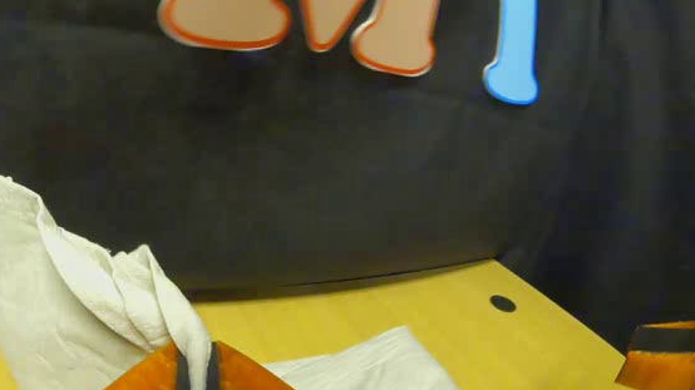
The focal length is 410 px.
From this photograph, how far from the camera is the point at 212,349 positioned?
0.406ft

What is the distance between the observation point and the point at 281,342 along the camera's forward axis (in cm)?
41.8

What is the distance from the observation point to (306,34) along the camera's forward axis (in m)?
0.316

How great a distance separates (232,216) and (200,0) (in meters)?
0.228

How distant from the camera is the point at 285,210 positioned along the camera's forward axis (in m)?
0.400

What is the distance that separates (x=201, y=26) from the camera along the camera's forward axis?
26.6 centimetres

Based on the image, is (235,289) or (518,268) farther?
(518,268)

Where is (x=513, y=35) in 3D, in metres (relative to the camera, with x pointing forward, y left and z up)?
(0.462, -0.238, 0.220)

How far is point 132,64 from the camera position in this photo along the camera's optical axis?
256 millimetres

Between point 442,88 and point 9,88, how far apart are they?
425 millimetres

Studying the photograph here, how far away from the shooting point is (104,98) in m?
0.259

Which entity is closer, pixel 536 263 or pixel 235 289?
pixel 235 289

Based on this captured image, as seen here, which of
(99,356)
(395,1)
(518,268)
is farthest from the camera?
(518,268)

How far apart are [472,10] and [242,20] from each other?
27.8 cm

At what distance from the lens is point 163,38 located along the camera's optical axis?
0.257 m

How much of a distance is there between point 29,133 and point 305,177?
0.847 ft

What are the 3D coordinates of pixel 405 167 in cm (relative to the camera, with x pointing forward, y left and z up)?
(46.1, -6.9, 3.4)

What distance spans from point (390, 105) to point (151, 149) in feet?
0.789

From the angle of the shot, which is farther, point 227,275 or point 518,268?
point 518,268

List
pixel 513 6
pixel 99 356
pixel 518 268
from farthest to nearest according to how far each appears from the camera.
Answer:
1. pixel 518 268
2. pixel 513 6
3. pixel 99 356

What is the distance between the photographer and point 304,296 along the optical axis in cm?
51.5

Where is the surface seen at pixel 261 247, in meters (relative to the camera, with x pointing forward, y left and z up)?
(0.413, 0.088, -0.063)

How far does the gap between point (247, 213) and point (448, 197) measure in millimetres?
281
